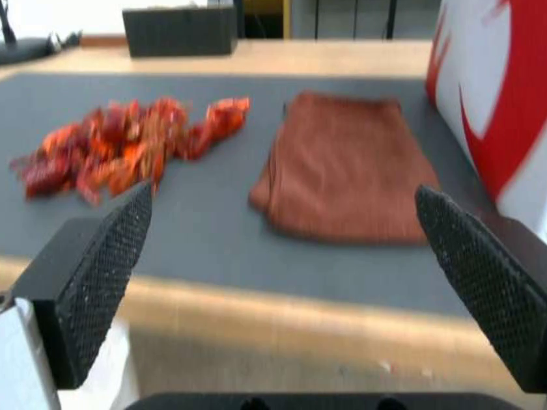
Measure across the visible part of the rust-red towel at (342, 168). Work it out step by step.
Physical size ~ 14.3 cm
Opposite edges: (267, 161), (438, 179)
Apparent size = sqrt((438 - 267)**2 + (179 - 161)**2) = 172 px
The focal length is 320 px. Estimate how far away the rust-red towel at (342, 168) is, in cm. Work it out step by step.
Distance = focal length * physical size / apparent size = 320 * 14.3 / 172 = 26.6 cm
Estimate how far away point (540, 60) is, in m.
0.193
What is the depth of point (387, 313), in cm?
18.4
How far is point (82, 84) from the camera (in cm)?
54.9
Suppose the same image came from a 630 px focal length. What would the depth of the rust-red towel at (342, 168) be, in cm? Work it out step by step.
Distance = focal length * physical size / apparent size = 630 * 14.3 / 172 = 52.4 cm
